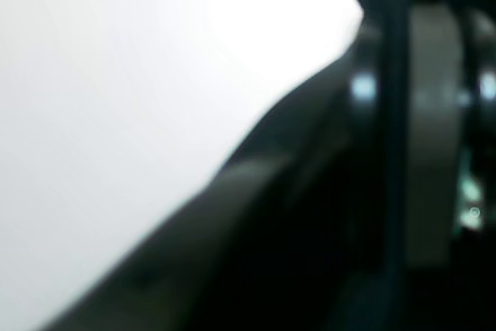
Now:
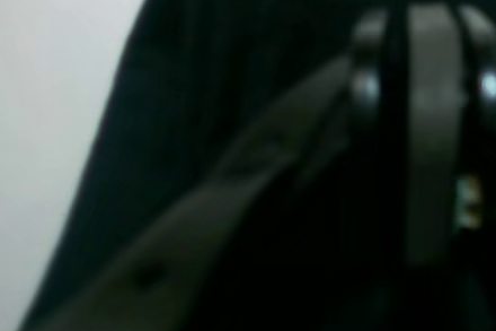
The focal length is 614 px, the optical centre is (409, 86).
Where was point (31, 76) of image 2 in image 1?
out of view
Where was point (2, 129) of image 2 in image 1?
out of view
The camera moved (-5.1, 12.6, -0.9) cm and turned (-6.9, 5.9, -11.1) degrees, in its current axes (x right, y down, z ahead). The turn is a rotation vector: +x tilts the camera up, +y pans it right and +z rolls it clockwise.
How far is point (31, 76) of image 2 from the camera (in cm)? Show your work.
Match in image 1: out of view, so can't triangulate
Depth by eye ≈ 13.4 cm
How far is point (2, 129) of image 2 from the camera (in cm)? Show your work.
Match in image 1: out of view, so can't triangulate
Depth by eye ≈ 13.2 cm
